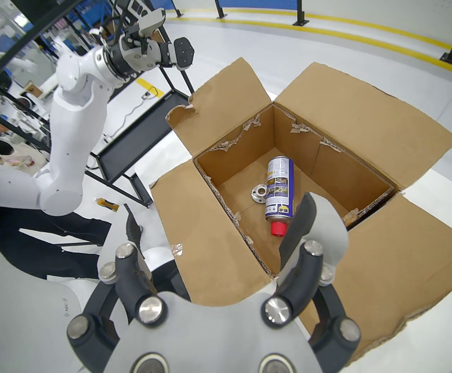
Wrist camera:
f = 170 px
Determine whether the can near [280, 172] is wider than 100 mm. No
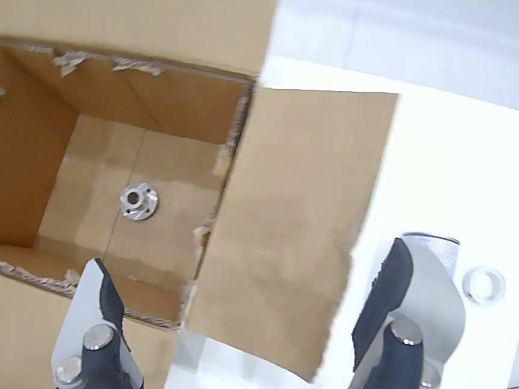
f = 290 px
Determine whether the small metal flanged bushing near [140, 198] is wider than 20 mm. Yes
